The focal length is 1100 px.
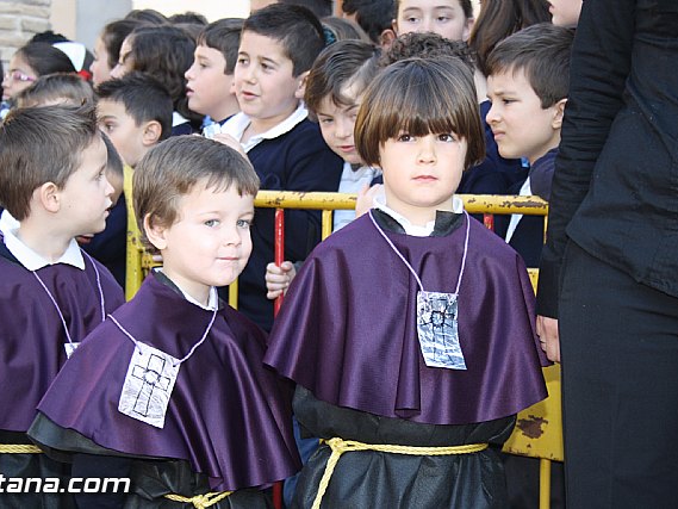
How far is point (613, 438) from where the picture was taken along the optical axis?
102 inches

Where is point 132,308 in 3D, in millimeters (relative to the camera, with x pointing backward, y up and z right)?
(-3198, -156, -599)

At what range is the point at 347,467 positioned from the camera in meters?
3.09

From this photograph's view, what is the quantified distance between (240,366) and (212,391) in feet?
0.41

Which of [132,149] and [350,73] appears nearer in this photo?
[350,73]

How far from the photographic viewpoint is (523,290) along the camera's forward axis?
10.4ft

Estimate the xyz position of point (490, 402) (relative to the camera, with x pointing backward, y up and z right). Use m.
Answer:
(-3.06, -0.41, 0.42)

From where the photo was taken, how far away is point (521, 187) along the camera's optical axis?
4339mm

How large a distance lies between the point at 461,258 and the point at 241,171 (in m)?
0.73

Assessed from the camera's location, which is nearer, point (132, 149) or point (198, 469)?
point (198, 469)

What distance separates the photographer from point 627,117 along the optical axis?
2.59m

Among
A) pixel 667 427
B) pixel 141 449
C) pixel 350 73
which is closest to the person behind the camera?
pixel 667 427

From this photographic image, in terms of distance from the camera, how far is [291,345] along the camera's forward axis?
3.09 meters

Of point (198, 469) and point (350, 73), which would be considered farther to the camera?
point (350, 73)

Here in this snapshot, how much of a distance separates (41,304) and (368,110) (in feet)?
4.32

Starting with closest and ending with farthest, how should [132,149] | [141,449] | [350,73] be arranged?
1. [141,449]
2. [350,73]
3. [132,149]

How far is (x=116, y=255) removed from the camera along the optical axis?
16.2 feet

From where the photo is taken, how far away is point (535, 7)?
472cm

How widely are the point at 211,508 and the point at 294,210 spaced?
147 cm

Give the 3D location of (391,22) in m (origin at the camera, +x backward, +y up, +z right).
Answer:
(-6.25, 1.32, 0.30)

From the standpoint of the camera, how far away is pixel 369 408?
2.99 metres

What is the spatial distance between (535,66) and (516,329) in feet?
4.18

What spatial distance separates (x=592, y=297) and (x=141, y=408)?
1.26 metres
